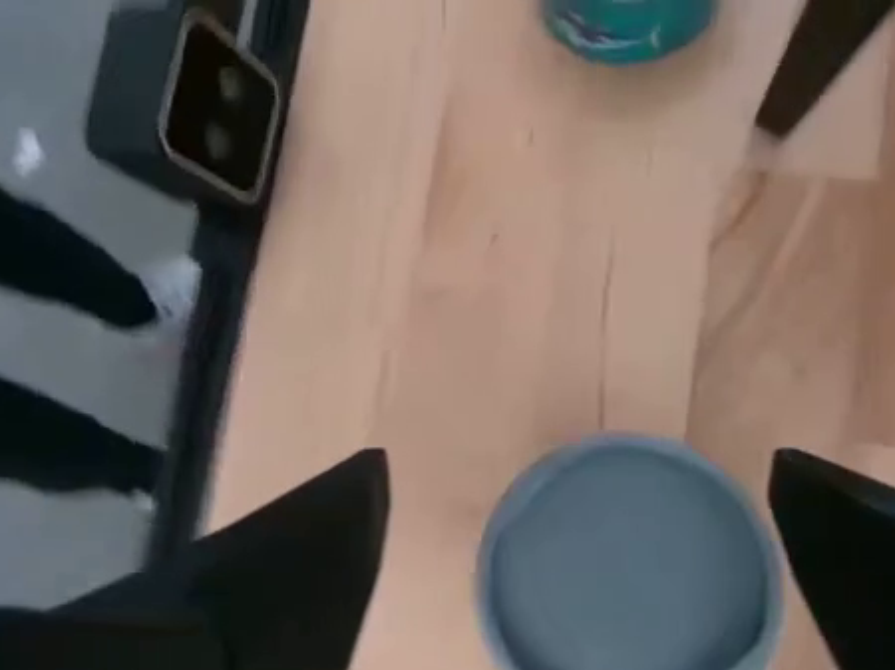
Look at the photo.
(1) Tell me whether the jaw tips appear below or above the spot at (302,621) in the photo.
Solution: above
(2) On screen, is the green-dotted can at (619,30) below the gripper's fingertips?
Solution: no
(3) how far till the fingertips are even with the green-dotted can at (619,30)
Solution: 116 millimeters
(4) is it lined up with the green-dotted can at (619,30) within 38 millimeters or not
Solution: no
